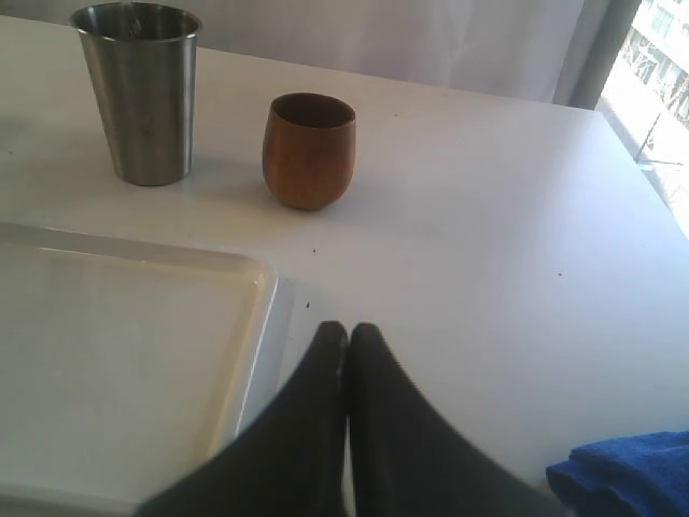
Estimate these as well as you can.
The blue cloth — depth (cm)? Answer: 24.1 centimeters
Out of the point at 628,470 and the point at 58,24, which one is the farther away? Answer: the point at 58,24
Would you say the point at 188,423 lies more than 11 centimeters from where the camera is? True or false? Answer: true
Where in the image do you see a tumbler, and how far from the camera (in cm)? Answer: 138,91, 38.1 centimeters
